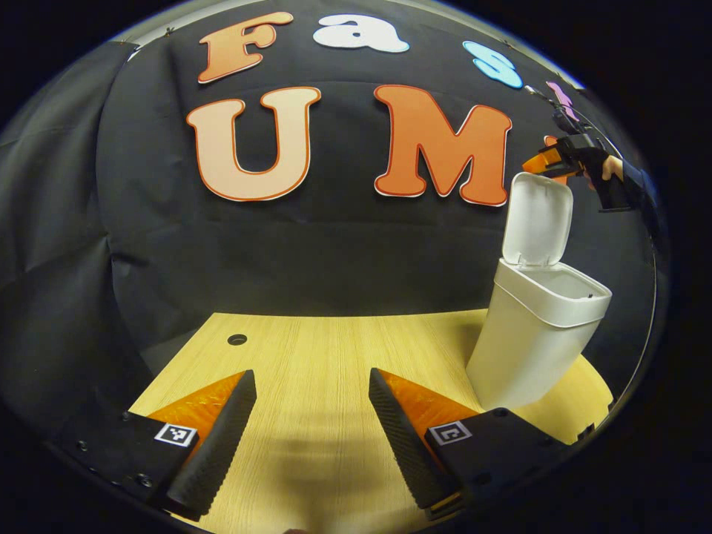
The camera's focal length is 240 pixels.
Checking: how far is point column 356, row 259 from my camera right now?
around 558 millimeters

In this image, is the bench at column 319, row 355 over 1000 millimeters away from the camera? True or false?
false

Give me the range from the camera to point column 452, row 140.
around 446 millimeters

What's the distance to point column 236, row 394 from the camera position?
around 98 millimeters

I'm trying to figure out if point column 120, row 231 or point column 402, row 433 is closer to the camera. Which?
point column 402, row 433

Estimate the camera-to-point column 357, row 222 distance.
around 518 millimeters

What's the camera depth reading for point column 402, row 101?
around 400 millimeters

